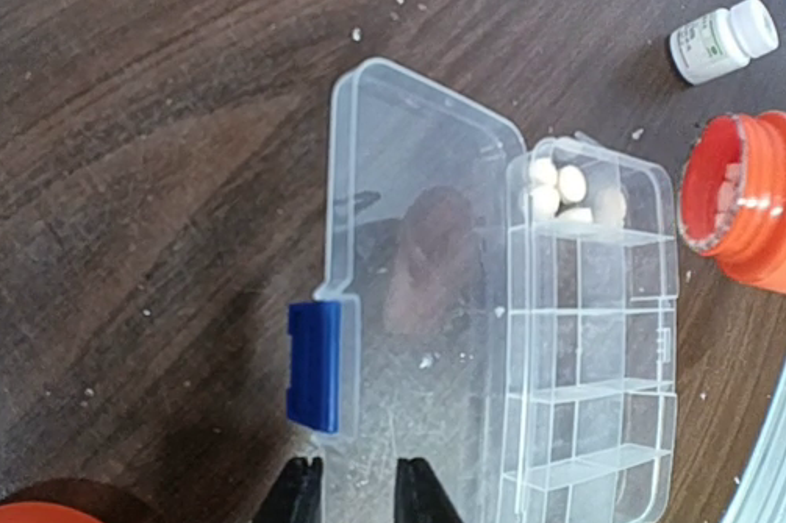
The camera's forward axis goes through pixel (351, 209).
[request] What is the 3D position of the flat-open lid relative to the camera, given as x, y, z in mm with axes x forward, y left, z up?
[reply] 138, -18, 14
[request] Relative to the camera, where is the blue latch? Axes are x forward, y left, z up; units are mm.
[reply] 94, 7, -21
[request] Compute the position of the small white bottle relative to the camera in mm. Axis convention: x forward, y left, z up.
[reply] 190, -165, 74
